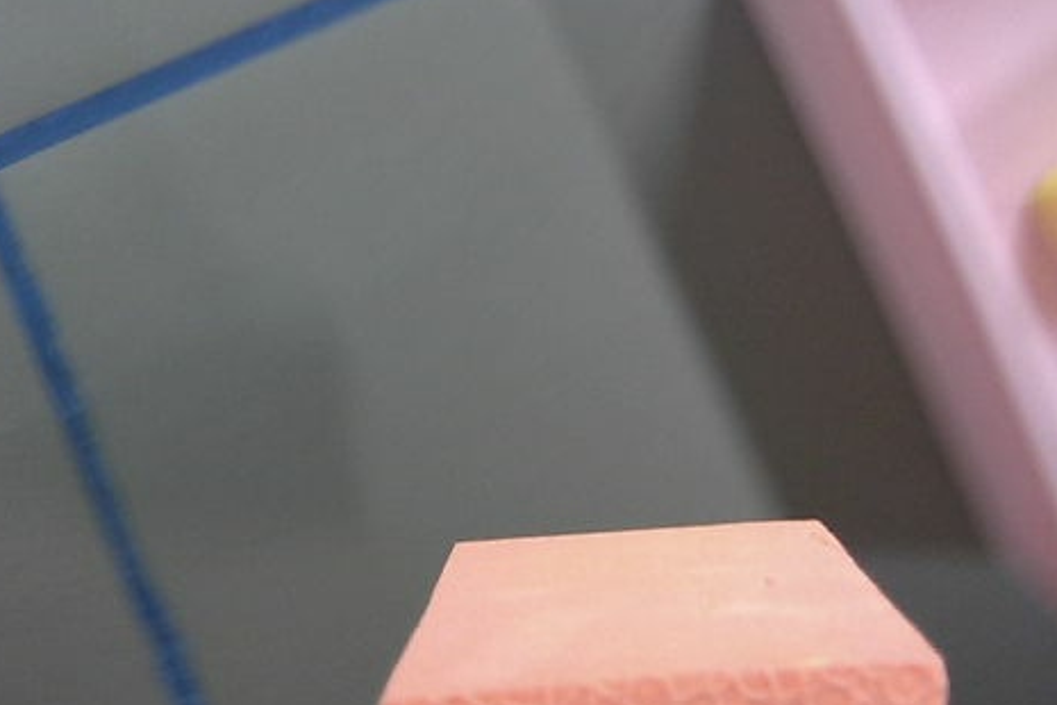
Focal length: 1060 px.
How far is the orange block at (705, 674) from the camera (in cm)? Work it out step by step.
True size ≈ 6.0 cm
Opposite edges: (394, 674), (944, 674)
Apparent size = 944 − 394 = 550 px
Depth = focal length × true size ÷ apparent size = 1060 × 6.0 ÷ 550 = 11.6 cm
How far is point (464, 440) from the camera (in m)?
0.33
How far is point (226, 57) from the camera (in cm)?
33.1
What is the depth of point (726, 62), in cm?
33.4
